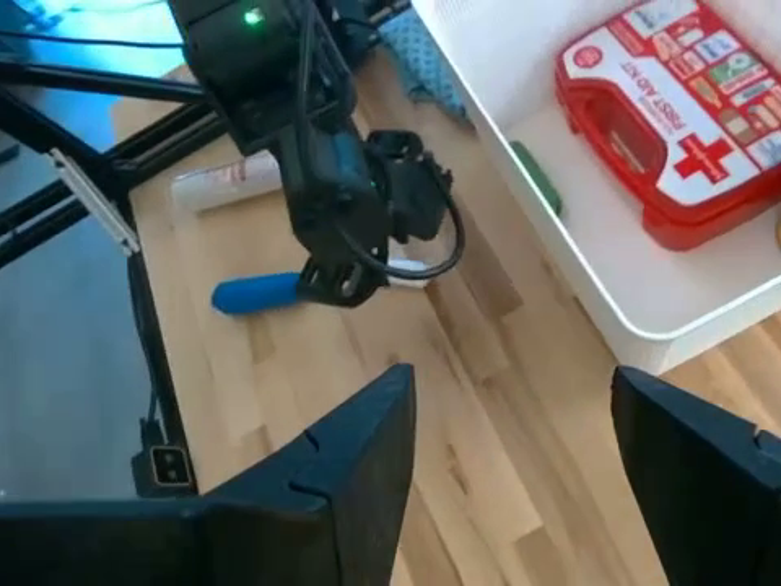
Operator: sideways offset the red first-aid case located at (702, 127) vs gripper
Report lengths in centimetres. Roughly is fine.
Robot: 20 centimetres right.
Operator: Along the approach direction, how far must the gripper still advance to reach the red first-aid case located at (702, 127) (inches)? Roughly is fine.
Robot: Around 15 inches.
